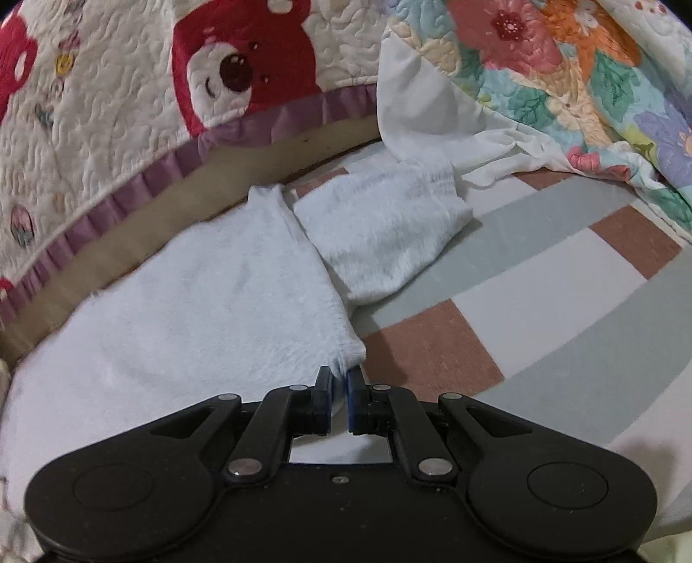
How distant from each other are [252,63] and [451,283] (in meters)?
0.319

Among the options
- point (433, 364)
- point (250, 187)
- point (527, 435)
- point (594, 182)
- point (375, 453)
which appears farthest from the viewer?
point (250, 187)

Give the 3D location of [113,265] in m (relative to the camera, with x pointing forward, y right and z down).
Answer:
(0.430, -0.362, -0.056)

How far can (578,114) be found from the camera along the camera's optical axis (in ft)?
0.759

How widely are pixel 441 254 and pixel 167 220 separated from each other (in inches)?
15.03

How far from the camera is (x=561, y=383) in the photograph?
134 millimetres

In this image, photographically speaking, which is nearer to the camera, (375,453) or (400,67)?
(375,453)

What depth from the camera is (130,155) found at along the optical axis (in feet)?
1.091

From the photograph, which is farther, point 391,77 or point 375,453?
point 391,77

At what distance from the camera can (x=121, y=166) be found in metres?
0.336

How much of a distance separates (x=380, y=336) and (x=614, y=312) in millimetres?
153

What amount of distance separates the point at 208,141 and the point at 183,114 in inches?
2.15

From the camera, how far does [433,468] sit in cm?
5.5

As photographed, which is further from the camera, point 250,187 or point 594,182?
point 250,187

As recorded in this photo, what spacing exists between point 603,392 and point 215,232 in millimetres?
380

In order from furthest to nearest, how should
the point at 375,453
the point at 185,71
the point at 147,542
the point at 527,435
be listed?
the point at 185,71 > the point at 375,453 > the point at 527,435 > the point at 147,542

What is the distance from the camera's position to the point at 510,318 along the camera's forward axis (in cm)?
17.3

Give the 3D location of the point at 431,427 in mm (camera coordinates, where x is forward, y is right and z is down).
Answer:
(73, 23, 31)

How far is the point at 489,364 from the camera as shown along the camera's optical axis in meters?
0.160

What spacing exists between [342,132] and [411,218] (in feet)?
0.793

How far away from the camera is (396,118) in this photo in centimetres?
32.2

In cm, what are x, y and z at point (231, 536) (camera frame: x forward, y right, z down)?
(3.8, -1.7, 3.7)

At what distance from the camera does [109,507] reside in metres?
0.036
